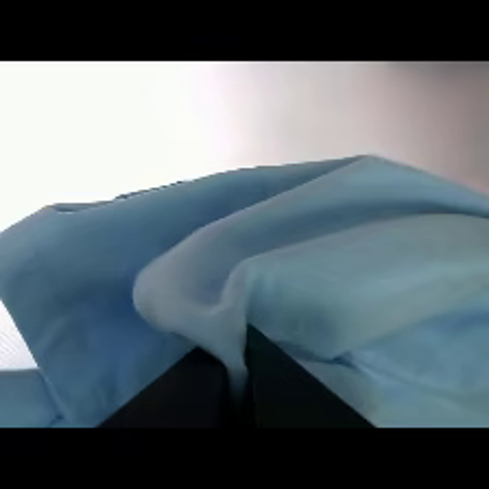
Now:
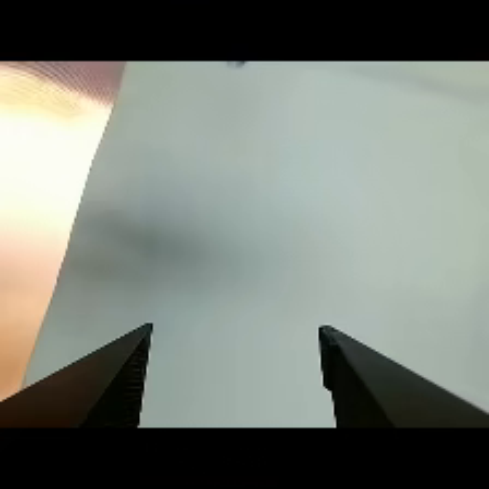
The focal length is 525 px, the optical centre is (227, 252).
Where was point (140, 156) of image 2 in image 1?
out of view
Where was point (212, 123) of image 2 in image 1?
out of view
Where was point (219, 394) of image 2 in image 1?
out of view
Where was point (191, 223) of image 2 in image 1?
out of view
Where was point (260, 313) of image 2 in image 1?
out of view
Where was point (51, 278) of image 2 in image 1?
out of view
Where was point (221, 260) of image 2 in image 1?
out of view
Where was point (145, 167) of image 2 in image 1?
out of view
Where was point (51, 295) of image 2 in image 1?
out of view
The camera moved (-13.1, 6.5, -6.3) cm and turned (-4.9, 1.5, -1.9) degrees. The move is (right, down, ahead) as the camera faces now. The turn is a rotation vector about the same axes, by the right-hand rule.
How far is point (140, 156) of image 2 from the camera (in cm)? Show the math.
Match in image 1: out of view, so can't triangulate
Estimated depth ≈ 29.3 cm
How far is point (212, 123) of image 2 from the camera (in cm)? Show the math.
Match in image 1: out of view, so can't triangulate
Estimated depth ≈ 31.1 cm
